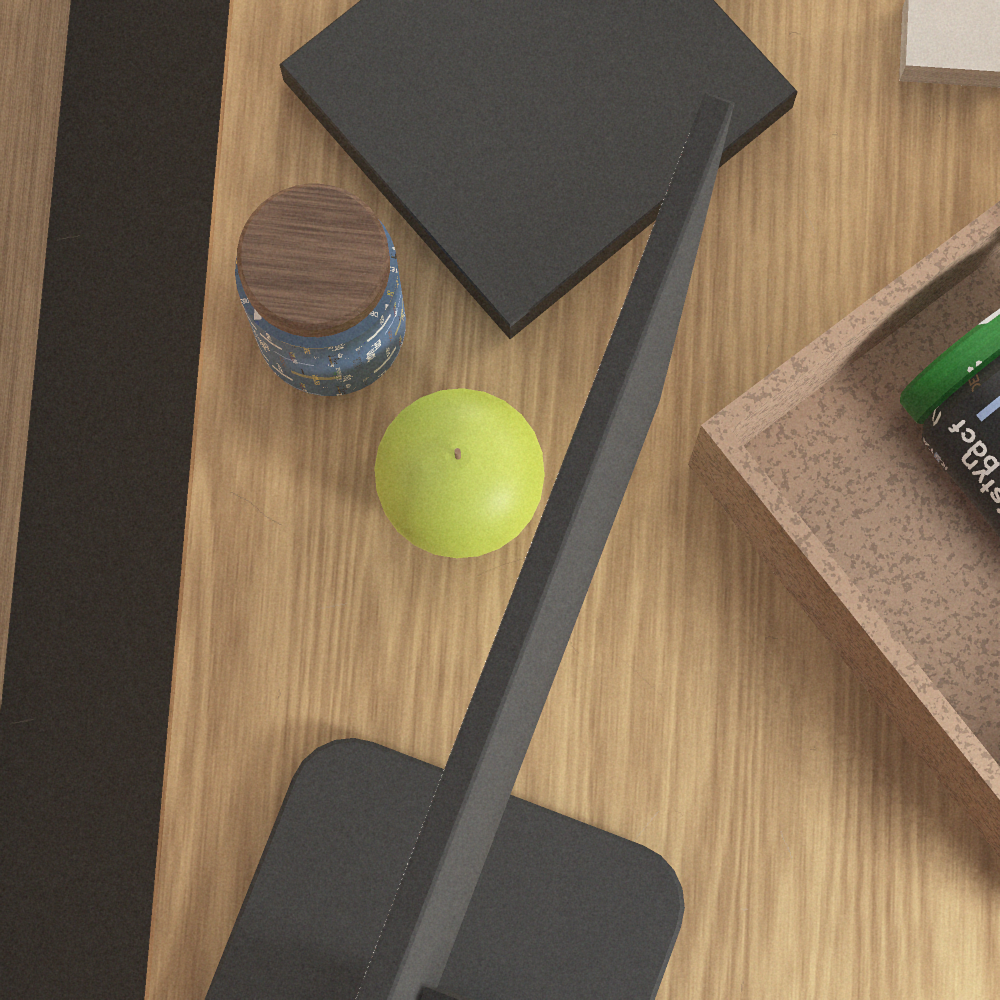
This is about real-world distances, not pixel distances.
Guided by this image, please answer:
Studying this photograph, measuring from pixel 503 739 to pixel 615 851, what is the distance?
0.353 metres

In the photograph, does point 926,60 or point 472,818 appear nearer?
point 472,818

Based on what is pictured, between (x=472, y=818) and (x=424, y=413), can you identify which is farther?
(x=424, y=413)

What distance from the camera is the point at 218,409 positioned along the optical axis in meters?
1.070

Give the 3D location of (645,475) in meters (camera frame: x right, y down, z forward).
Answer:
(0.062, -0.010, 1.064)

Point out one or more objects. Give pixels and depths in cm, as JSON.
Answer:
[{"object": "box", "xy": [529, 124], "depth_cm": 107.2}]

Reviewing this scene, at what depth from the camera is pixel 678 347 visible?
42.32 inches

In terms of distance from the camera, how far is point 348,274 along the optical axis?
3.188 feet

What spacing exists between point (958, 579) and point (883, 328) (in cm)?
11.0

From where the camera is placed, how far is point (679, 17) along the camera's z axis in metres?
1.081

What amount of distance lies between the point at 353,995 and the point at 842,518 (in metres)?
0.283

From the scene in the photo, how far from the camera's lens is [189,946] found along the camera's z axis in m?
1.027

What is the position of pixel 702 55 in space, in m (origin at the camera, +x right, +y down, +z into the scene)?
(0.087, -0.191, 1.078)

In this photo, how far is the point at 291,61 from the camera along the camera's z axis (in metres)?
1.078

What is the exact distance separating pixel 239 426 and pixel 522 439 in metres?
0.133

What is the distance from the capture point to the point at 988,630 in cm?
104.8

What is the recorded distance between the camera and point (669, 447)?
106.6 centimetres

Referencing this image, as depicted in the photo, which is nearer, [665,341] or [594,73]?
[665,341]
